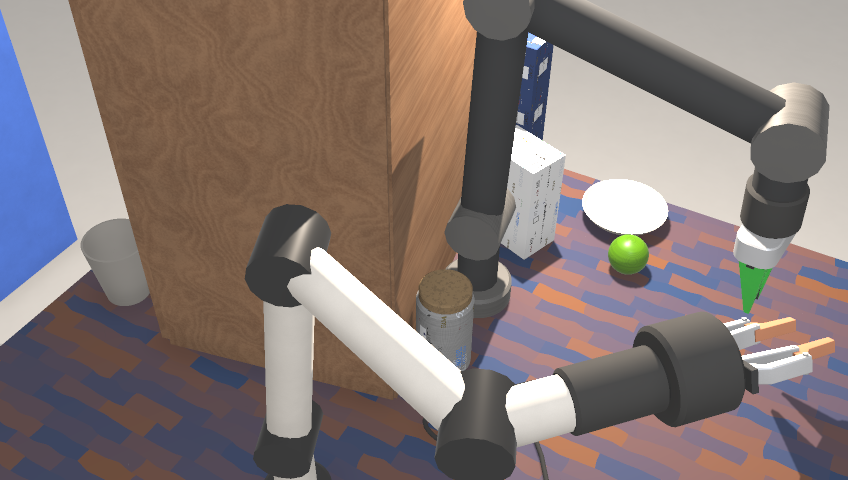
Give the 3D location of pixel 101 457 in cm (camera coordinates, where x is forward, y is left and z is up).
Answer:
(108.3, 37.9, -25.6)

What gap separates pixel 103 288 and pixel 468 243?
50.0cm

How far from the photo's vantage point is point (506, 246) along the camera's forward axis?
1353 mm

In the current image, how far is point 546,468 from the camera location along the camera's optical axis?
3.516 feet

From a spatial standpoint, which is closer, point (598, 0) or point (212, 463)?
point (212, 463)

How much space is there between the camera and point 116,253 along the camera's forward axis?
4.188 feet

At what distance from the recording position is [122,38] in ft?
2.927

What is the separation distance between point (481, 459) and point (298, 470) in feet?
1.064

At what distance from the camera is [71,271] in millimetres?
2269

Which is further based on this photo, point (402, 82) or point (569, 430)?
point (402, 82)

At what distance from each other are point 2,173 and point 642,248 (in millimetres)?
1479

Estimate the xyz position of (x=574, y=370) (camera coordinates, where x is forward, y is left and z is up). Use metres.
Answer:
(0.704, -0.115, -0.100)

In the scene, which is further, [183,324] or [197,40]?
[183,324]

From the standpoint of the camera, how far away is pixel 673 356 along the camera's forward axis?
697mm

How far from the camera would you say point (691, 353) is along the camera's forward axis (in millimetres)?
698

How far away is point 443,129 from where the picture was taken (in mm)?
1092

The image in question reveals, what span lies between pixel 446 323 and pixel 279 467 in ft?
0.886

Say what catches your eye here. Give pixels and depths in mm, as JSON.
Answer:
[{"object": "ball", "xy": [628, 254], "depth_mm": 1276}, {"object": "cup", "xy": [120, 273], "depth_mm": 1209}]
